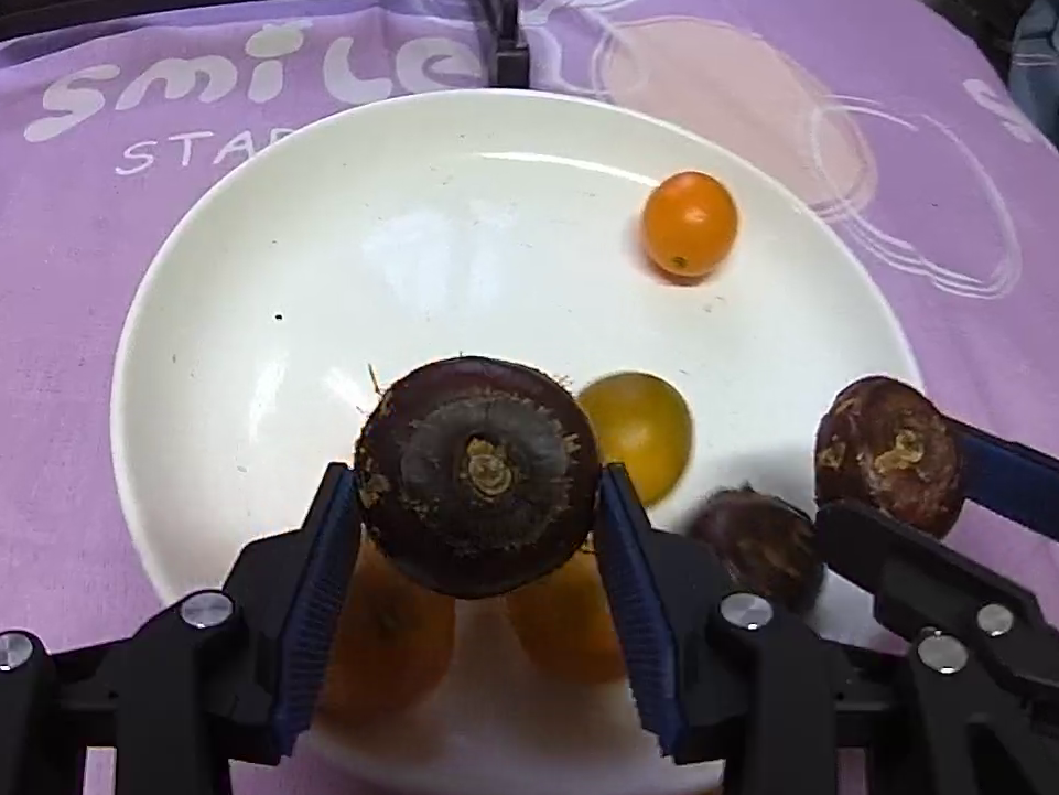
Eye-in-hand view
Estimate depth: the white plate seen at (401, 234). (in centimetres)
25.0 centimetres

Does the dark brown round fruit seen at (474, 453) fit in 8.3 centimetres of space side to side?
yes

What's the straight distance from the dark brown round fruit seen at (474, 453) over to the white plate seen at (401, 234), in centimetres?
15.1 centimetres

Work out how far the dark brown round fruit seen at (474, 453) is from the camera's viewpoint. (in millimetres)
111 millimetres

